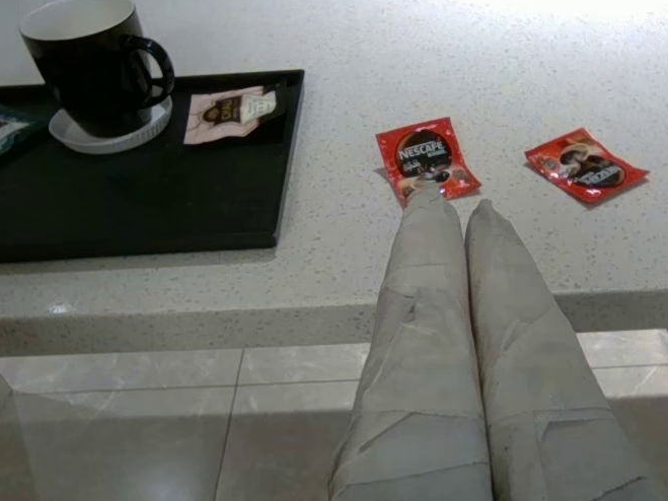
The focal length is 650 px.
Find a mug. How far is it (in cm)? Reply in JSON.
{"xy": [90, 49], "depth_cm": 50.3}
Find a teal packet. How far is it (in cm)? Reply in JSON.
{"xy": [0, 127], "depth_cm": 57.8}
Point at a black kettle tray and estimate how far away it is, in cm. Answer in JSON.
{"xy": [171, 196], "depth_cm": 50.9}
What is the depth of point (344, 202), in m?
0.498
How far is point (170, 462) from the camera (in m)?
1.302
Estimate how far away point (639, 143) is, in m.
0.540
